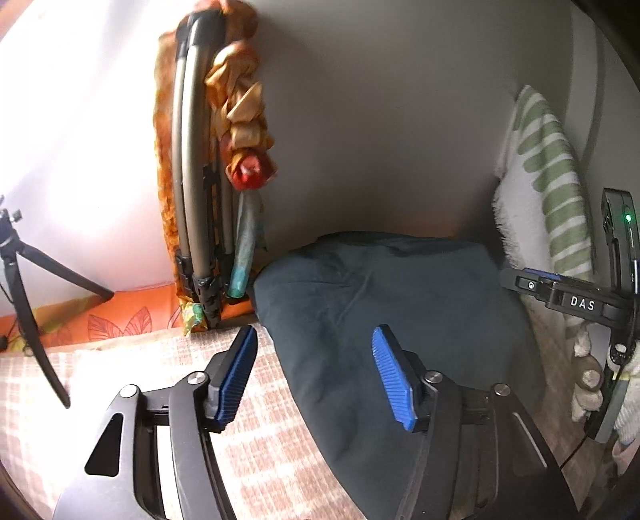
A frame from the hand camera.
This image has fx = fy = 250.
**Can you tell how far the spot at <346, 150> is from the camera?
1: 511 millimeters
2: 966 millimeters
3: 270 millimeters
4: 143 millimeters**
3: 270 millimeters

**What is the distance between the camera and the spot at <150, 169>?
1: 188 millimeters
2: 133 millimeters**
1: 188 millimeters

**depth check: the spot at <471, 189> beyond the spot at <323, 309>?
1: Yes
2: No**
1: Yes

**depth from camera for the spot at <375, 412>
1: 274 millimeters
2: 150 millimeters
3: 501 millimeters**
2: 150 millimeters

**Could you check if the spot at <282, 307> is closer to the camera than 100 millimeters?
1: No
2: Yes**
1: No

